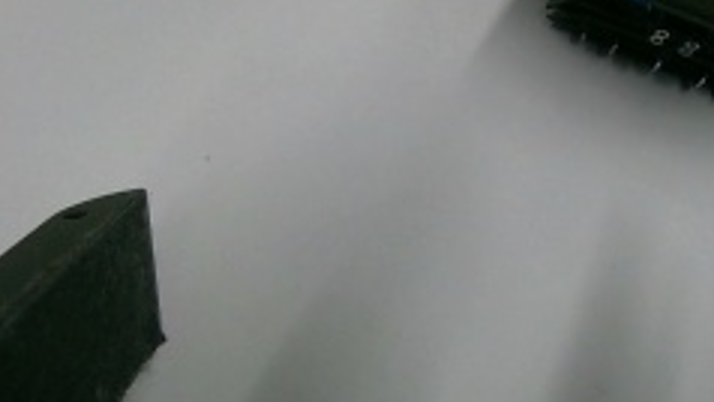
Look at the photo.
Q: So how far is the surface at 448,166 from the surface at 4,202?
[A] 10 cm
[B] 15 cm
[C] 23 cm
A: A
Q: depth from camera for the surface at 295,127
[A] 31 cm
[B] 15 cm
A: B
Q: the camera and the surface at 4,202 more than 6 cm apart?
[A] No
[B] Yes
A: B
Q: Can you tell how far the surface at 448,166 is from the camera?
[A] 31 cm
[B] 3 cm
[C] 15 cm
[D] 7 cm
A: C
Q: Which one is less deep in the scene, the surface at 541,328 or the surface at 673,139?
[A] the surface at 541,328
[B] the surface at 673,139
A: A
Q: How far from the camera would you say the surface at 253,220 is?
[A] 14 cm
[B] 8 cm
A: A
Q: What's the spatial distance between the surface at 388,226 and the surface at 541,328?
[A] 12 cm
[B] 21 cm
[C] 4 cm
[D] 7 cm
A: C
Q: Please estimate how far the surface at 253,220 lies from the surface at 673,139.
[A] 22 cm
[B] 10 cm
[C] 15 cm
A: B
